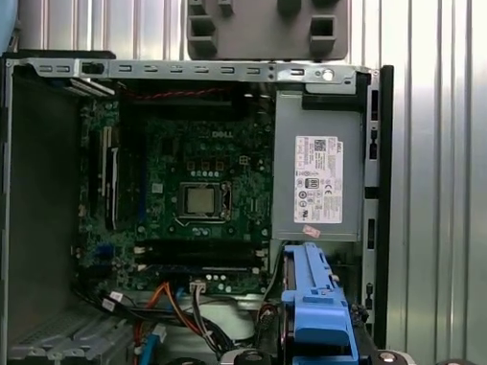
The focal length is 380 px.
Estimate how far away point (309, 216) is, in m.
0.338
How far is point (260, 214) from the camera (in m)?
0.479
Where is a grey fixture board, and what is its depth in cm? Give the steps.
Pixel: (266, 4)
Opposite edges: (187, 3), (347, 3)
Size in pixels = 347 − 187 = 160 px
Actual size ≈ 20.2 cm
Depth = focal length × actual size ÷ size in pixels = 380 × 20.2 ÷ 160 = 48.0 cm
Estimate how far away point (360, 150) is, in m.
0.337
